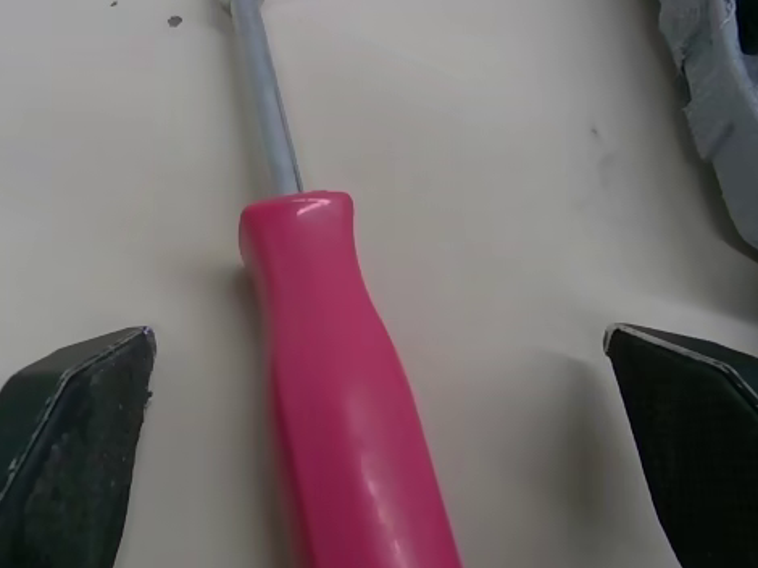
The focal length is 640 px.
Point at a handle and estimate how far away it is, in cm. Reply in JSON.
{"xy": [362, 465], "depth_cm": 8.0}
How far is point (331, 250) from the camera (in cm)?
9.3
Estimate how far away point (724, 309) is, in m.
0.111
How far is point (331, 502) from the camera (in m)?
0.078
